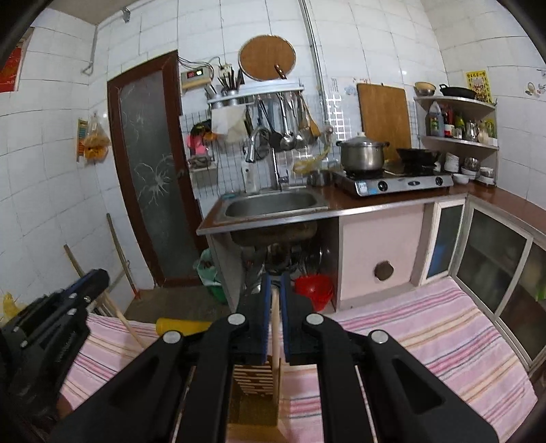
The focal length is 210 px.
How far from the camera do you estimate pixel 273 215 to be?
0.889m

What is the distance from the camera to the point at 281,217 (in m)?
0.854

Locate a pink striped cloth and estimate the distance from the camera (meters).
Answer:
(427, 324), 0.266 meters

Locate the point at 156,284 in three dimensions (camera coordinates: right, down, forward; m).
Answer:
(-1.080, 0.557, 1.670)

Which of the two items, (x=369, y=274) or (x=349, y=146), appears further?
(x=369, y=274)

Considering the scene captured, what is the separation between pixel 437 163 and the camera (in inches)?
50.52

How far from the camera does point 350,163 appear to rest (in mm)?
1006

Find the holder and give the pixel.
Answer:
(254, 375)

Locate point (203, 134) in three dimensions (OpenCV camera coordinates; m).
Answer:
(-0.429, -0.547, 1.160)

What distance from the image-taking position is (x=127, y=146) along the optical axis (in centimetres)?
122.4

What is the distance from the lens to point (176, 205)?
4.685 ft

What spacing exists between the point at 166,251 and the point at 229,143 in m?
1.014

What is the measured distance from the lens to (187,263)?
162.0 centimetres

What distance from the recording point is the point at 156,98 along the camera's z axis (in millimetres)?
1117

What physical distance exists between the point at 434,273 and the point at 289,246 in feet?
3.353

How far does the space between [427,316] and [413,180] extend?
2.849 feet

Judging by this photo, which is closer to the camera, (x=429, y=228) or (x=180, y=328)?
(x=180, y=328)

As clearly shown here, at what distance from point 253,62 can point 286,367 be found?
1491 mm
